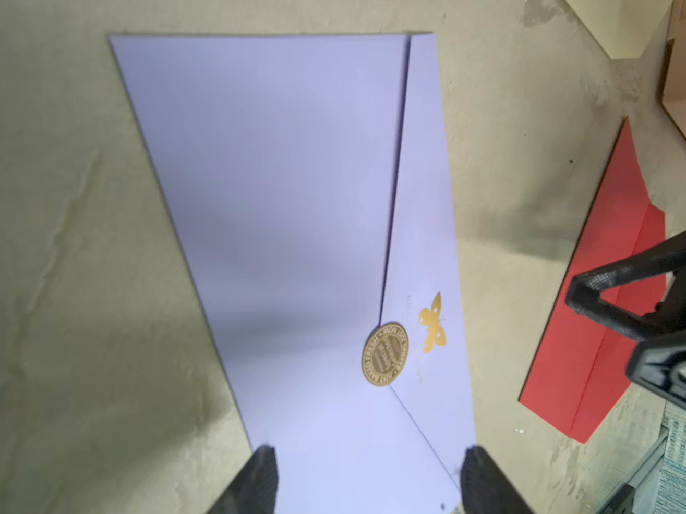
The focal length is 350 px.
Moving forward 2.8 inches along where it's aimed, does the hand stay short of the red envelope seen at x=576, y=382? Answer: Yep.
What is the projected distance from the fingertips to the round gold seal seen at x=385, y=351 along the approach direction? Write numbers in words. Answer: Two inches.
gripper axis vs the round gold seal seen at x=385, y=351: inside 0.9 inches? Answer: Yep.
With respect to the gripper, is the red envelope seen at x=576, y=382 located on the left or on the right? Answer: Right.
